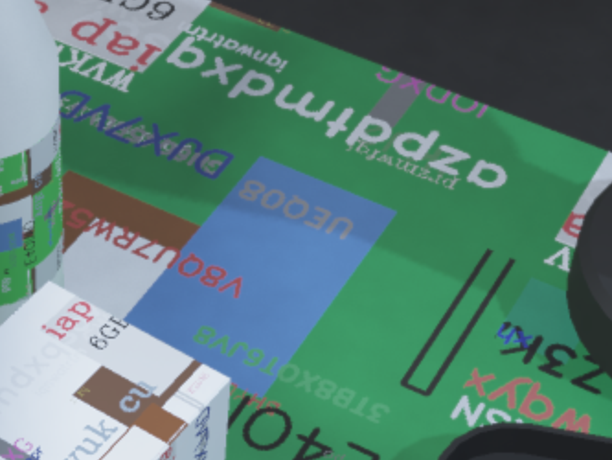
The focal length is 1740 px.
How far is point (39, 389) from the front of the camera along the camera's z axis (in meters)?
0.496

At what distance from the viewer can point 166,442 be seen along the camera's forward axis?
0.486 m

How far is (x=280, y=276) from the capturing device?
0.744 m

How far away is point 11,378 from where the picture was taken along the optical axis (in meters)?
0.498

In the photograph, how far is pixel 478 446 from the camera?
0.674 meters

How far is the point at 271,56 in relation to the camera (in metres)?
0.853

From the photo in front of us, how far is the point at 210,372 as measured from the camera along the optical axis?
19.92 inches

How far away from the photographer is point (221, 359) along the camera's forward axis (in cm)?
70.8
